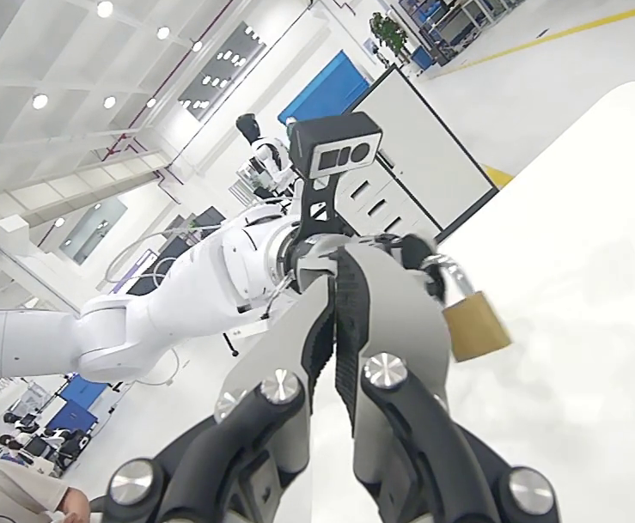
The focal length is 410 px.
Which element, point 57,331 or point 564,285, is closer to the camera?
point 564,285

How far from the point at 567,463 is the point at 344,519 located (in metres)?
0.21

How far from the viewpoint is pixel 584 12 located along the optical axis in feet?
10.63

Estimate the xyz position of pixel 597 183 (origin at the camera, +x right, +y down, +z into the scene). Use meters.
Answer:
(0.289, -0.081, 0.421)

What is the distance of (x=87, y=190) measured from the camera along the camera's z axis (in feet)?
18.18

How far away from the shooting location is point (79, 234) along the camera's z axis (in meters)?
5.68

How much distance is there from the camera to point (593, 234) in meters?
0.38

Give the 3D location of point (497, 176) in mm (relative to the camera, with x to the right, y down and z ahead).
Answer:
(1049, -498, 2387)

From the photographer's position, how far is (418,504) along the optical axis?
0.239 feet

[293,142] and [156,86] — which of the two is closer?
[293,142]

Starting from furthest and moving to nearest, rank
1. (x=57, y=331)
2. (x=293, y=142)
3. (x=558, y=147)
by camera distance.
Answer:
(x=558, y=147) → (x=57, y=331) → (x=293, y=142)

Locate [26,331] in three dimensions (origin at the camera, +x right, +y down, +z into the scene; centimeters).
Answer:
(-34.8, 8.3, 47.5)

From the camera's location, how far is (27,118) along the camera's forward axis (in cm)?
449.8

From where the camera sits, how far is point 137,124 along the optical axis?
605.4cm

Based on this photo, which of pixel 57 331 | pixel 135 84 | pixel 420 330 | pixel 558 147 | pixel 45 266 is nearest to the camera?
pixel 420 330

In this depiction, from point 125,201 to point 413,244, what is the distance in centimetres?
619.9

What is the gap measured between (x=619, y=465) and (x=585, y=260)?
0.633 feet

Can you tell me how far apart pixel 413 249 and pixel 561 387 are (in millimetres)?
146

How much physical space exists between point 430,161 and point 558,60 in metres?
1.77

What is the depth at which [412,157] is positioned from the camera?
2061mm

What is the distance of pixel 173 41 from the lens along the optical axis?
564.3cm

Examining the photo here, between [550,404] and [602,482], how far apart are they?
68 millimetres

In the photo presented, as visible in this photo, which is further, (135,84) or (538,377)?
(135,84)
